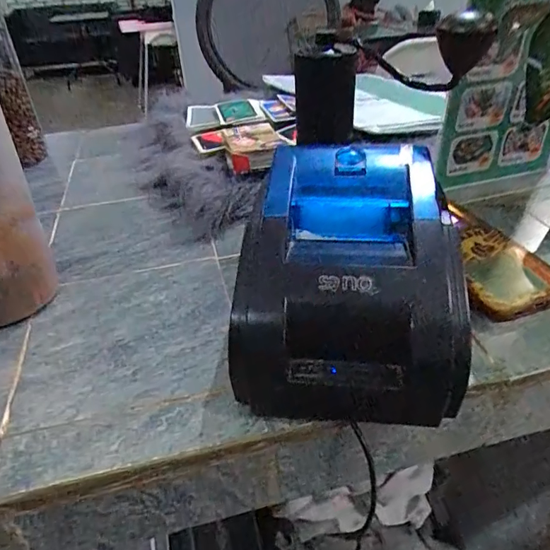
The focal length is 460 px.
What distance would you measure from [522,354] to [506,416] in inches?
1.82

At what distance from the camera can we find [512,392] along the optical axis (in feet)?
0.97

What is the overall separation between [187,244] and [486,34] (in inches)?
11.08

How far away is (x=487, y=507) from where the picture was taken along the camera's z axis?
2.530 ft

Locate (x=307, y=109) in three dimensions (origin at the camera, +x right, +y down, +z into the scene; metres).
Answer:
(0.029, -0.144, 0.404)

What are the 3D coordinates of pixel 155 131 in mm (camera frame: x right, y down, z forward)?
(-166, -198, 641)

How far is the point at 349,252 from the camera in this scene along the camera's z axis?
0.27 meters

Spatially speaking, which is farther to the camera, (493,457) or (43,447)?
(493,457)

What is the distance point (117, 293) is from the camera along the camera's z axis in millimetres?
371

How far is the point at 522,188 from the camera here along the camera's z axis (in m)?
0.50

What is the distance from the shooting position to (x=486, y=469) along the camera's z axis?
30.07 inches

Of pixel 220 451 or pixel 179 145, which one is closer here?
pixel 220 451

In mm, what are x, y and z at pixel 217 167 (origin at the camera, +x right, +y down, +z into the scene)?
(-63, -116, 503)

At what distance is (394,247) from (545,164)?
35.9cm

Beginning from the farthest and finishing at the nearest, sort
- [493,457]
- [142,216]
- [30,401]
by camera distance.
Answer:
[493,457]
[142,216]
[30,401]

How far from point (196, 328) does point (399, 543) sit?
0.64 m

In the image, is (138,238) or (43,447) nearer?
(43,447)

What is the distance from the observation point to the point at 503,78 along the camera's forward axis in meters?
0.44

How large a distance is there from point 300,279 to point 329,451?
0.11 meters

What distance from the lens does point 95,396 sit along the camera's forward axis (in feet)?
0.94

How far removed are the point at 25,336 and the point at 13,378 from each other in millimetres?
39

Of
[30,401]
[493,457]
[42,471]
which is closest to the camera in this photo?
[42,471]

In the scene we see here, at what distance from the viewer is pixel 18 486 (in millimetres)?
240
